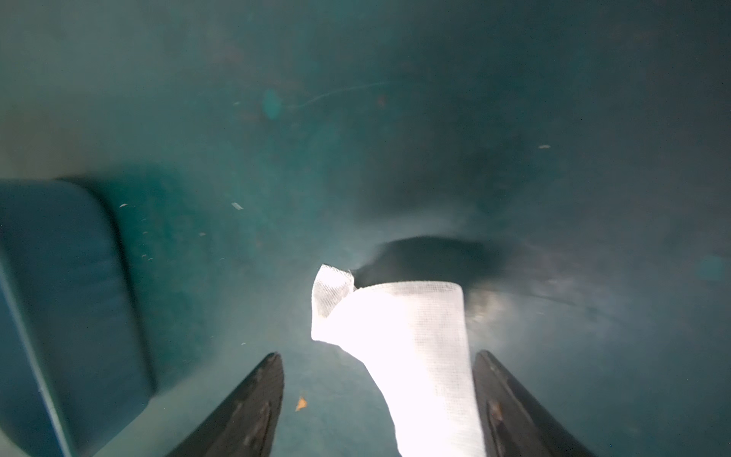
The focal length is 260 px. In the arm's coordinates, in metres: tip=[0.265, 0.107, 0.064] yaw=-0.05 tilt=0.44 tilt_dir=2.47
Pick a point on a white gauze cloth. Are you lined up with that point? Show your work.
White gauze cloth: at (397, 351)
Where the gripper would land: (392, 331)
Gap right in the image: about 0.003 m
Gap up in the image: about -0.008 m
Image right, in the arm's axes = (cos(yaw), sin(yaw)) = (cos(-0.05), sin(-0.05)) = (0.999, -0.050)
Image up, in the arm's axes = (-sin(yaw), cos(yaw)) = (0.050, 0.999)
Move = gap right * image right + gap up * image up = 0.003 * (0.999, -0.050) + (-0.008) * (0.050, 0.999) = (0.003, -0.008) m
Target = tip + move = (0.265, 0.107) + (0.003, -0.008) = (0.268, 0.099) m
Distance to move = sqrt(0.003^2 + (-0.008)^2) = 0.009 m
Lined up (within 0.02 m)? 0.009 < 0.02, so yes
